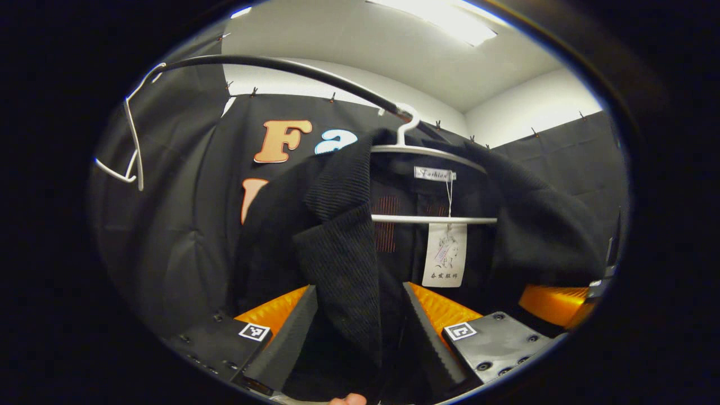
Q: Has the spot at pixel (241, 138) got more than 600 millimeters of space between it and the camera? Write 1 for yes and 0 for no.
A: 1
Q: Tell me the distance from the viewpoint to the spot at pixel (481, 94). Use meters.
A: 1.648 meters
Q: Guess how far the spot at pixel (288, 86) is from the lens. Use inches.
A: 41.7 inches
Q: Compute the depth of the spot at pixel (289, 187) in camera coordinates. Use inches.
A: 8.4 inches
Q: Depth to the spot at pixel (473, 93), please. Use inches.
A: 65.9 inches
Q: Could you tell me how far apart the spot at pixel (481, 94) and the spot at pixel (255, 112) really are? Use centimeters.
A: 276.7 centimeters
